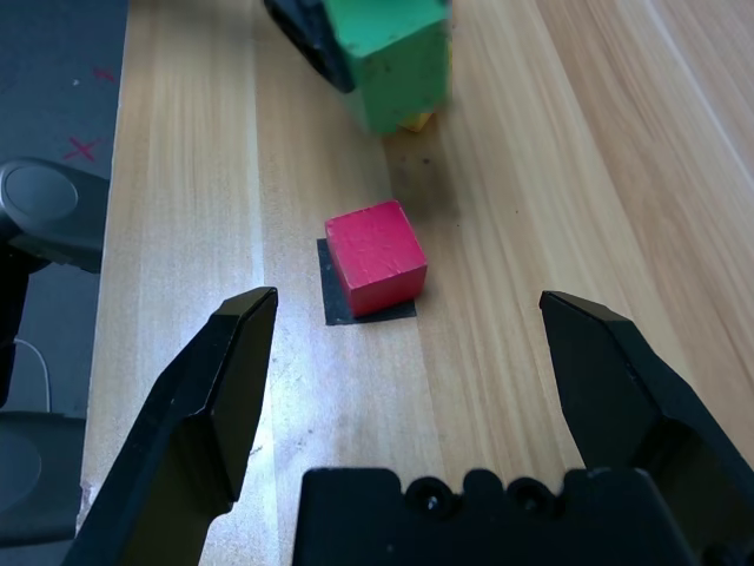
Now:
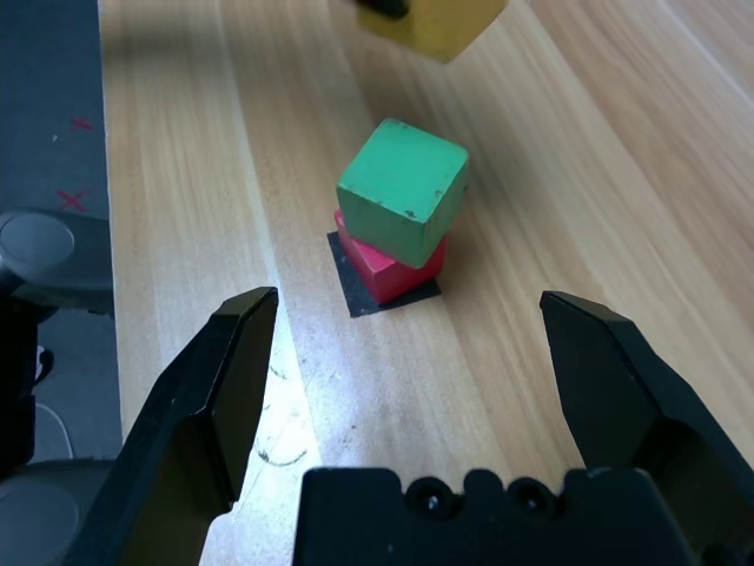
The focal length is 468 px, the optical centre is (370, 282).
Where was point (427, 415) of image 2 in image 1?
[381, 431]
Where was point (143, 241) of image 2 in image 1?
[138, 217]
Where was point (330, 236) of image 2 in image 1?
[319, 242]
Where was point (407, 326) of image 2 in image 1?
[378, 341]
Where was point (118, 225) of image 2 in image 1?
[117, 198]
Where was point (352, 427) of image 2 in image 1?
[309, 431]
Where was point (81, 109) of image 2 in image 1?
[107, 58]
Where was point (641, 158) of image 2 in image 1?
[633, 213]
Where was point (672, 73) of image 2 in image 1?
[679, 134]
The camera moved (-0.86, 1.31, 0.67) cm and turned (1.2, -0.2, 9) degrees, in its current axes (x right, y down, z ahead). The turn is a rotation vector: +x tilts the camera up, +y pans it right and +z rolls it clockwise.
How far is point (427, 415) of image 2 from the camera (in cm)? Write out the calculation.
Match in image 1: (381, 431)
Lens distortion: small
Without the rotation = (381, 431) rotated by (-1.2, 0.2, -9) degrees = (407, 438)
Parallax in y = 438 - 415 = 23 px
Pixels from centre = 438 - 282 = 156 px
Depth = (focal length × move down - pixels from centre × move ahead) / parallax = (468 × 1.31 - 156 × 0.67) / 23 = (613.08 - 104.52) / 23 = 508.56 / 23 = 22.1 cm
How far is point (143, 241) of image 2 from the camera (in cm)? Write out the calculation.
Match in image 1: (138, 217)
Lens distortion: small
Without the rotation = (138, 217) rotated by (-1.2, 0.2, -9) degrees = (134, 264)
Parallax in y = 264 - 241 = 23 px
Pixels from centre = 264 - 282 = -18 px
Depth = (focal length × move down - pixels from centre × move ahead) / parallax = (468 × 1.31 - (-18) × 0.67) / 23 = (613.08 - (-12.06)) / 23 = 625.14 / 23 = 27.2 cm
